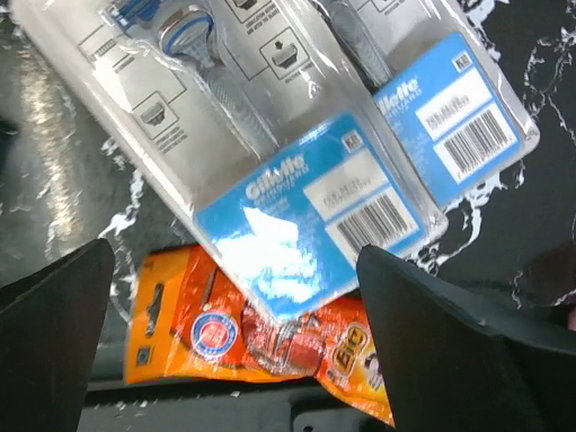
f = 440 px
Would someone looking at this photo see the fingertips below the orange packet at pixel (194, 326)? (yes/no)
No
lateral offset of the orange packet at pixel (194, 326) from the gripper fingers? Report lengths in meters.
0.020 meters left
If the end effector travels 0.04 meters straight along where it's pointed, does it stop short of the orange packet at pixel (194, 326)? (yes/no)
No
